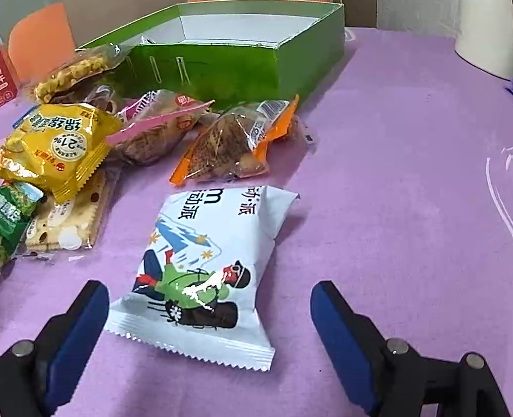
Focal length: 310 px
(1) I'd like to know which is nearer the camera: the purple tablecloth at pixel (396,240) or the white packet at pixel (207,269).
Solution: The white packet
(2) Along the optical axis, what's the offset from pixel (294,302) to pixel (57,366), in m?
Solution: -0.083 m
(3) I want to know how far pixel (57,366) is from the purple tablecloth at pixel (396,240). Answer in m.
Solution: 0.168 m
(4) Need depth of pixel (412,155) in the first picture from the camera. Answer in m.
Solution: 0.209 m
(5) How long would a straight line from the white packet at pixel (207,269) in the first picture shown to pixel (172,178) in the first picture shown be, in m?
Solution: 0.105 m
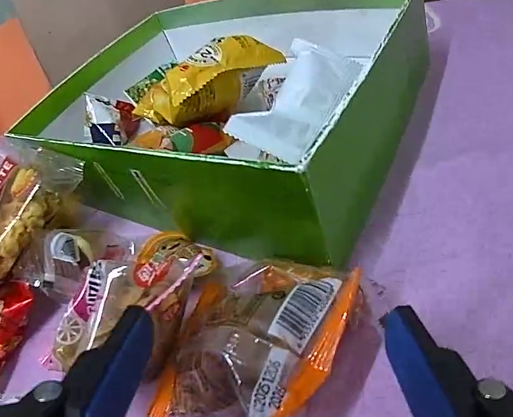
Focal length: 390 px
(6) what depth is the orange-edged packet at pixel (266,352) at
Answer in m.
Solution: 0.113 m
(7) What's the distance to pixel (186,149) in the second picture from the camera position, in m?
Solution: 0.246 m
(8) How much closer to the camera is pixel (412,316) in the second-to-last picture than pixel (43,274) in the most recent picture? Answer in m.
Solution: 0.053 m
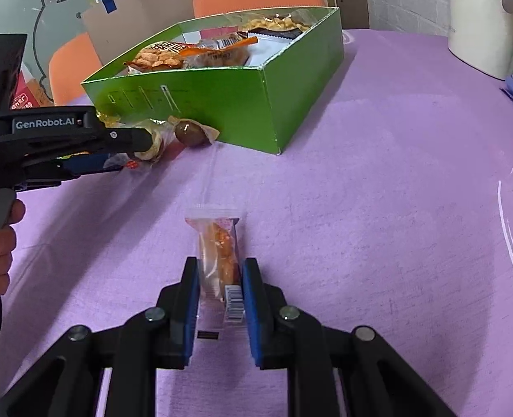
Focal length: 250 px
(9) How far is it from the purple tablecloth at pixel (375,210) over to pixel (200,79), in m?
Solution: 0.140 m
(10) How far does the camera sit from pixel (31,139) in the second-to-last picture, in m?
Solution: 0.231 m
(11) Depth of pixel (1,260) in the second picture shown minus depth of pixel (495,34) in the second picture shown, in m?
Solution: -0.088 m
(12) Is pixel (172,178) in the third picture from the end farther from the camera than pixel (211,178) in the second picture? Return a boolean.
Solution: True
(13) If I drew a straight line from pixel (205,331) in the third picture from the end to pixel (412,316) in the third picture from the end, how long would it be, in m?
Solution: 0.099 m
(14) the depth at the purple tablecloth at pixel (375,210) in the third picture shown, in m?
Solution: 0.139 m
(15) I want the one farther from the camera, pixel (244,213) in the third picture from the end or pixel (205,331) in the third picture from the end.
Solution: Pixel (244,213) in the third picture from the end
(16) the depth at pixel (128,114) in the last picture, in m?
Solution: 0.248 m
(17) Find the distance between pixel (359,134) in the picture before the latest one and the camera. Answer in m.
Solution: 0.155 m
